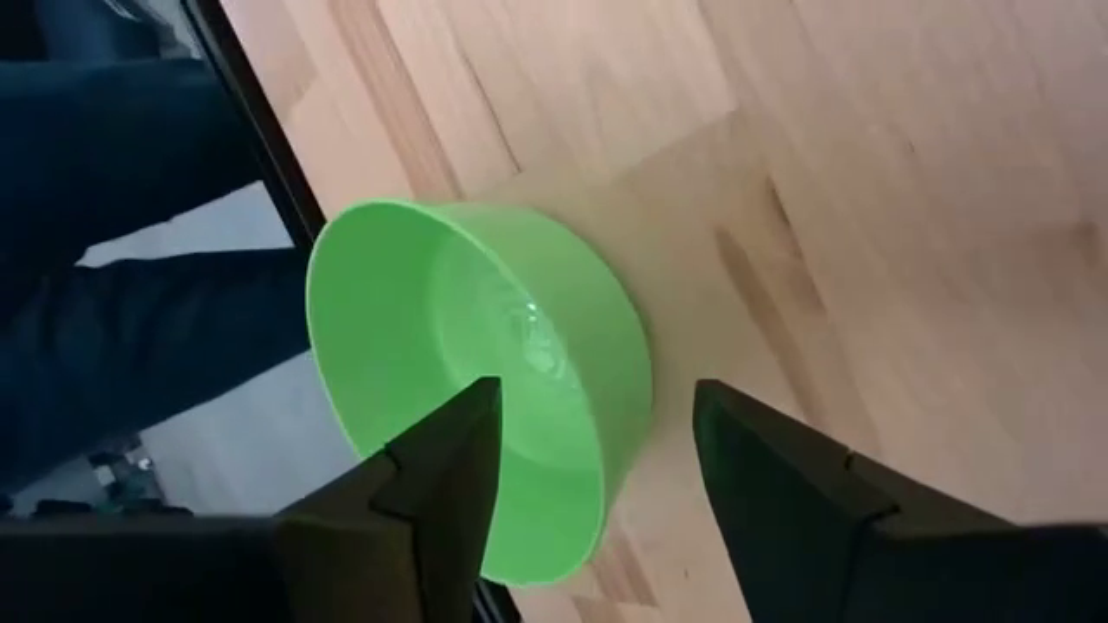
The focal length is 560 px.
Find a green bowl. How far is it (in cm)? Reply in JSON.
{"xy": [463, 293], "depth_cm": 19.2}
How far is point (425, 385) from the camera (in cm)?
20.1
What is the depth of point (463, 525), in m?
0.076
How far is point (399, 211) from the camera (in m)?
0.151
